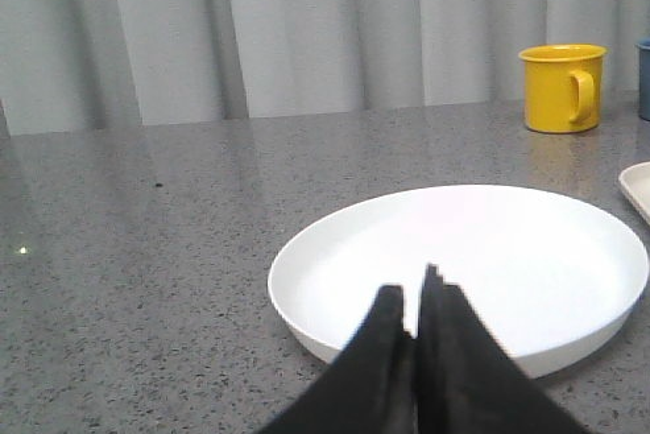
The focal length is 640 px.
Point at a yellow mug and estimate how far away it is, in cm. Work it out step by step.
Pixel: (561, 73)
Opposite edges: (525, 88), (600, 88)
Span in the image = 600 - 525 = 75 px
Physical span ≈ 6.4 cm
Depth = focal length × physical span / span in the image = 640 × 6.4 / 75 = 54.6 cm
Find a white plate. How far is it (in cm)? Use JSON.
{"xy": [551, 272], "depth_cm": 33.7}
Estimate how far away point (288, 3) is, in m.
0.681
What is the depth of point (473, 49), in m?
0.703
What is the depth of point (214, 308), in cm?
33.2
